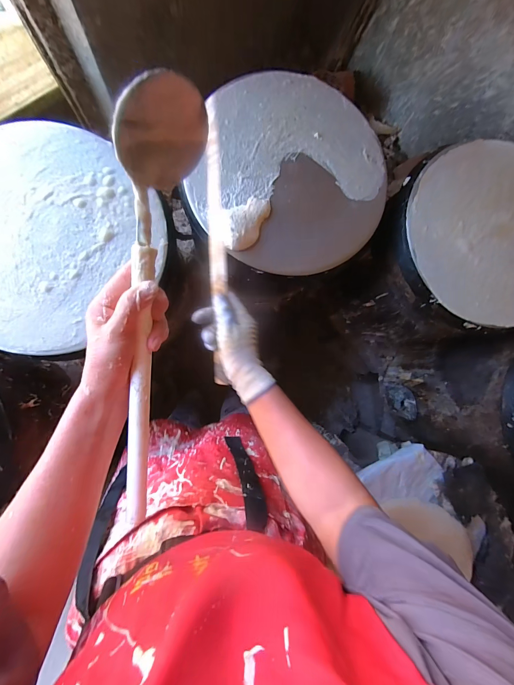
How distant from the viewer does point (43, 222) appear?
46.3 cm

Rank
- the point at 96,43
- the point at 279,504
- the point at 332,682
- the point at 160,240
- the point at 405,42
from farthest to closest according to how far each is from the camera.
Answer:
the point at 405,42 → the point at 96,43 → the point at 160,240 → the point at 279,504 → the point at 332,682

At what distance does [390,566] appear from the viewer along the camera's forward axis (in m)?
0.243

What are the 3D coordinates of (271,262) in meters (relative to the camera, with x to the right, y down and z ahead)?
(0.026, -0.138, 0.502)

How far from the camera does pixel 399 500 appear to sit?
736 millimetres

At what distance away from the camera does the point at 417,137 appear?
0.858m

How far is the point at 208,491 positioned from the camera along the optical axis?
0.402 metres

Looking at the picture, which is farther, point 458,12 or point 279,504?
point 458,12

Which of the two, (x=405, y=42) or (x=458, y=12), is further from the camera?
(x=405, y=42)

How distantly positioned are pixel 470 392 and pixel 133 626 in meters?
0.774

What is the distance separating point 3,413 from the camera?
465 millimetres

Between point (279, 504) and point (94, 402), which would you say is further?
point (279, 504)

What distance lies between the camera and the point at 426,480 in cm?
75.3

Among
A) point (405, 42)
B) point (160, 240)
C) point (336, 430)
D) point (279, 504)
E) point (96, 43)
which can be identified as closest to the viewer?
point (279, 504)

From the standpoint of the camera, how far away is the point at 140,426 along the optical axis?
282mm

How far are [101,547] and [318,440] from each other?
0.320 m

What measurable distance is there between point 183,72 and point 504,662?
1033 mm

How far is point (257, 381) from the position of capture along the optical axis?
38.8 centimetres

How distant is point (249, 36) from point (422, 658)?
1.259 m

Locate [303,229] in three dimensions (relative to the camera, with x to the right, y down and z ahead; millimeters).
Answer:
(81, -197, 507)

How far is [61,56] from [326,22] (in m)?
0.732

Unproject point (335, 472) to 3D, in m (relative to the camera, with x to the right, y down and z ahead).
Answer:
(0.092, 0.153, 0.342)

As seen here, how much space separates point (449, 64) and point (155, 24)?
2.184 feet
